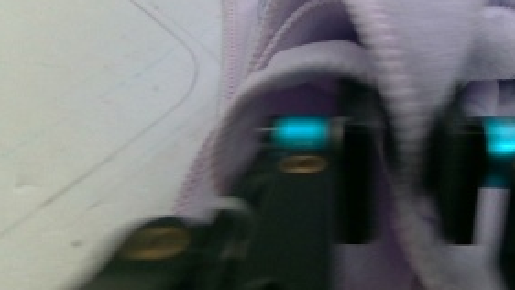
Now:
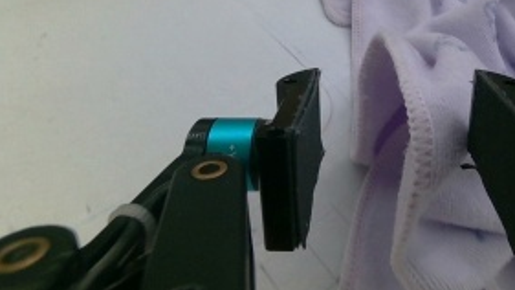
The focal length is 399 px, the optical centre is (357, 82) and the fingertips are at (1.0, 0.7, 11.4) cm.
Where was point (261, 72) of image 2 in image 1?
[101, 37]
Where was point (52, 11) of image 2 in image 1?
out of view
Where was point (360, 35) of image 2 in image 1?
out of view
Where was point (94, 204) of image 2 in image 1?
out of view
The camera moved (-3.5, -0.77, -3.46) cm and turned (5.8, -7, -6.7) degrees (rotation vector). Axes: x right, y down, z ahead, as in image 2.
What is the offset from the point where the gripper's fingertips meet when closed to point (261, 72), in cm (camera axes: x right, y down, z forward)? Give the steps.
Same point in image 1: (101, 37)
Lens distortion: small
Without the rotation = (101, 37) rotated by (-5.8, 7, 6.7) degrees = (171, 55)
Parallax in x = 171 − 261 = -90 px
Pixels from centre = 171 − 357 = -186 px
Depth = (focal length × move right − pixels from centre × move ahead) ÷ parallax = (399 × (-3.5) − (-186) × (-3.46)) ÷ (-90) = (-1396.5 − 643.56) ÷ (-90) = -2040.06 ÷ (-90) = 22.7 cm
Right of the camera = (x − centre x) × depth ÷ focal length = (261 − 357) × 22.7 ÷ 399 = -5.5 cm
Down from the camera = (y − centre y) × depth ÷ focal length = (72 − 82) × 22.7 ÷ 399 = -0.6 cm
From the fingertips = (right, down, depth) − fingertips = (-5.5, -0.6, 22.7) − (1.0, 0.7, 11.4) = (-6.5, -1.3, 11.3) cm
Would closing now pinch that exact spot? no
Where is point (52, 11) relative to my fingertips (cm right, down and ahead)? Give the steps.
Same point in image 1: out of view, so can't triangulate
Estimated depth ≈ 22.5 cm
Right of the camera ≈ -17.4 cm
Down from the camera ≈ -4.0 cm
From the fingertips = (right, down, depth) − fingertips = (-17.4, -4.0, 22.5) − (1.0, 0.7, 11.4) = (-18.4, -4.7, 11.1) cm
Would closing now pinch that exact spot? no
